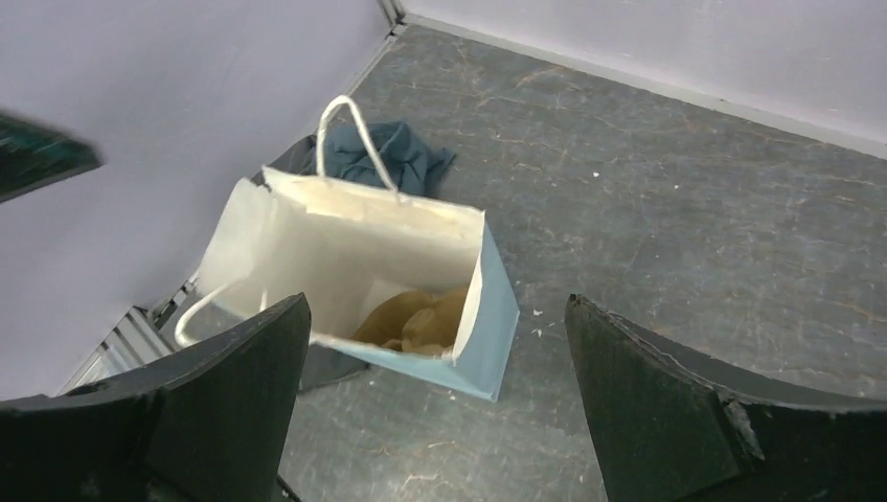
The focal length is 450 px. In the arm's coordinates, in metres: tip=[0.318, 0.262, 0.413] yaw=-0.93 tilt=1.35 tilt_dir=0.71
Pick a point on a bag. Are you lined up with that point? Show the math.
Bag: pixel (353, 243)
Where the gripper would land if lowered straight down: (552, 422)
Offset right in the picture ≈ -0.171 m
Offset up in the picture ≈ 0.165 m
Picture right, in the arm's axes = (cos(yaw), sin(yaw)) = (cos(-0.93), sin(-0.93)) = (0.598, -0.802)
Picture up, in the arm's axes = (-sin(yaw), cos(yaw)) = (0.802, 0.598)
Move = offset right × picture right + offset up × picture up = -0.171 × (0.598, -0.802) + 0.165 × (0.802, 0.598) = (0.030, 0.236) m
Target = tip + move = (0.318, 0.262) + (0.030, 0.236) = (0.348, 0.498) m
Distance to move = √(0.030² + 0.236²) = 0.238 m
Lined up (within 0.02 m)? 0.238 ≥ 0.02, so no
